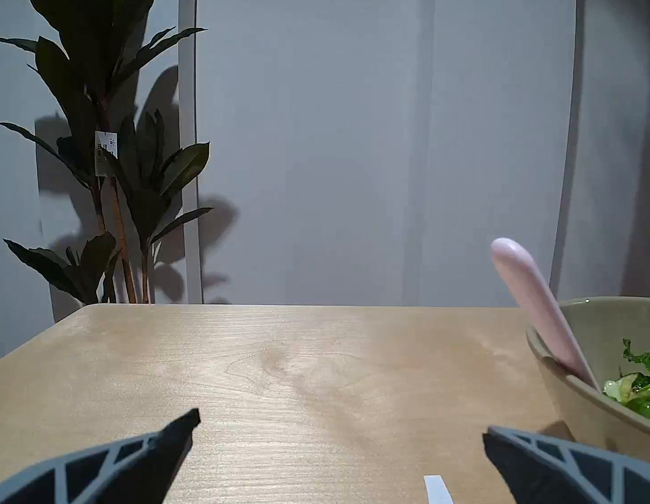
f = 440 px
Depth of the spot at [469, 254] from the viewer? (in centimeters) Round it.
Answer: Roughly 172 cm
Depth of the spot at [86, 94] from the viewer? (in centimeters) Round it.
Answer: Roughly 130 cm
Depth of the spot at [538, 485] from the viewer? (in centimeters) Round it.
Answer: Roughly 8 cm
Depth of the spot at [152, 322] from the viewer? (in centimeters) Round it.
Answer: Roughly 50 cm
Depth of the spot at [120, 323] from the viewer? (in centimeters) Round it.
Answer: Roughly 49 cm
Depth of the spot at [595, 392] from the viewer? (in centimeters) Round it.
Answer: Roughly 15 cm
